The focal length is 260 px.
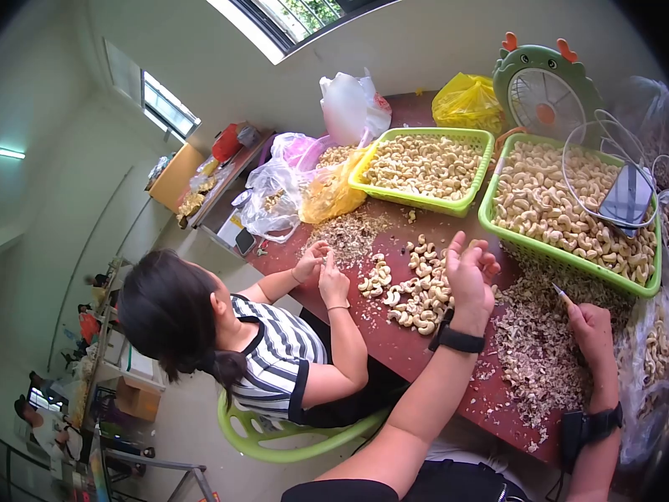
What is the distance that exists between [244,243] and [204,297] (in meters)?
0.667

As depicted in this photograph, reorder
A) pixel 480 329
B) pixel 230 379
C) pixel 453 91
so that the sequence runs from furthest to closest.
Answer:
pixel 453 91, pixel 230 379, pixel 480 329

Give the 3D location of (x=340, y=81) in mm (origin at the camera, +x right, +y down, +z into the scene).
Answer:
(29, -605, 774)

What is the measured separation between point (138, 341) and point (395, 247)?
51.8 centimetres

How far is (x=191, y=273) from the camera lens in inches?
14.15

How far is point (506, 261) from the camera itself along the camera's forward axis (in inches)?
15.26

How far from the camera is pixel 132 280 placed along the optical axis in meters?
0.293

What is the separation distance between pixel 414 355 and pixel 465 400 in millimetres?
120

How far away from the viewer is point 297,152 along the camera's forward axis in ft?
3.106

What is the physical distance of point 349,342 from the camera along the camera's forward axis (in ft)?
1.449

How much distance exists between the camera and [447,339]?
0.297m

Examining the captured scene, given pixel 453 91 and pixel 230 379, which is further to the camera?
pixel 453 91

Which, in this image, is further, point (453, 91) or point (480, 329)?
point (453, 91)

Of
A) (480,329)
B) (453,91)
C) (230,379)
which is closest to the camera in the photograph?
(480,329)

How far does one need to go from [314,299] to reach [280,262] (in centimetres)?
20.2

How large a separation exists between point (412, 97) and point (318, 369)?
999 mm

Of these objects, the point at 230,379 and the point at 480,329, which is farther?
the point at 230,379

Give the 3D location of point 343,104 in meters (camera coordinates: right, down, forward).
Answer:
(0.037, -0.516, 0.801)

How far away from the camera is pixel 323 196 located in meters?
0.721

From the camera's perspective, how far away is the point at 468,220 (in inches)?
19.09

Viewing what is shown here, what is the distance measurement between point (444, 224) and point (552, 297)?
0.276m

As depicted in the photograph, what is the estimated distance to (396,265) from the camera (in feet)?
1.687

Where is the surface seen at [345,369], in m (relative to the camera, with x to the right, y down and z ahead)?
(0.021, 0.211, 0.427)
